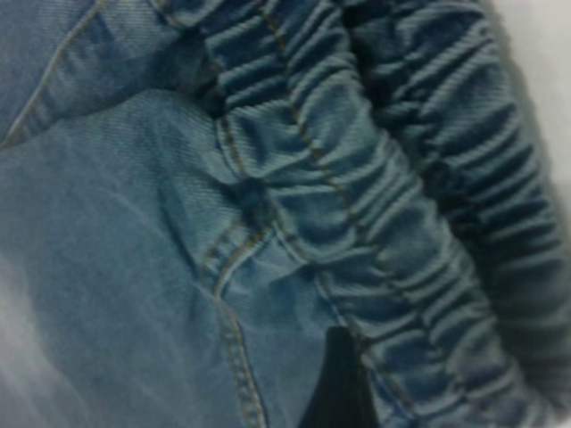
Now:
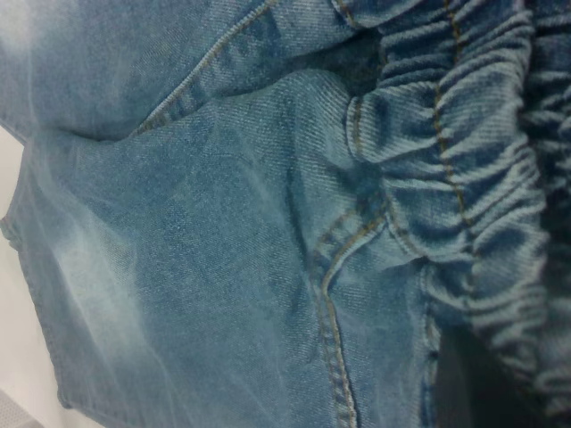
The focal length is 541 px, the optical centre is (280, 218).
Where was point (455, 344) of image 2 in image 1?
on the gripper
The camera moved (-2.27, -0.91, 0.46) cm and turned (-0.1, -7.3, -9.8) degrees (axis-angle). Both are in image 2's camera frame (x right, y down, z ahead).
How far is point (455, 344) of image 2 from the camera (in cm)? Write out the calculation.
In image 1: it moves with the camera, so can't triangulate
Depth ≈ 11.3 cm
